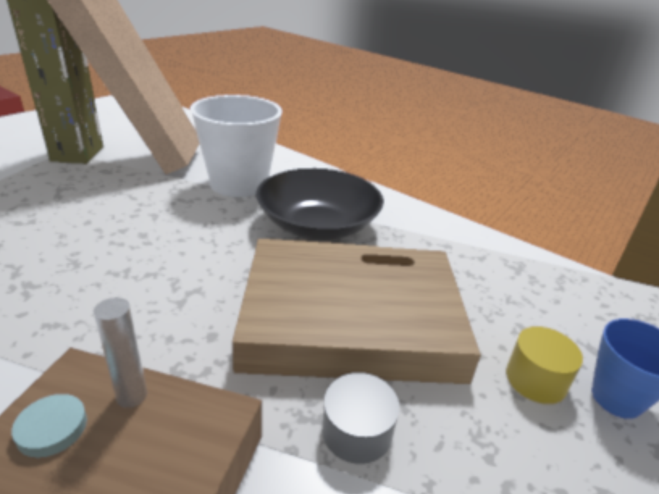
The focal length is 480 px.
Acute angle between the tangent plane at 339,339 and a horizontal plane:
2 deg
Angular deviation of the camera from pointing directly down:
56 deg
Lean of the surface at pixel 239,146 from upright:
9 deg
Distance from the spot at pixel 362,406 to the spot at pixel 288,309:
8.0 cm
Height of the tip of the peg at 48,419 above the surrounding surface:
0.6 cm
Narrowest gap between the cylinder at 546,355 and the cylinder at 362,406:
8.3 cm
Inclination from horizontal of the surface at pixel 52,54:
89 deg
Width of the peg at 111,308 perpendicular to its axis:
1.4 cm
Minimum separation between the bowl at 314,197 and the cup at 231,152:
1.7 cm
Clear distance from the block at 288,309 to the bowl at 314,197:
1.4 cm
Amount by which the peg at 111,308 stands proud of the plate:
5.5 cm
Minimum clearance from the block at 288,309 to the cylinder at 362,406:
1.6 cm
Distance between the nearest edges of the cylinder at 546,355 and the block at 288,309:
2.4 cm
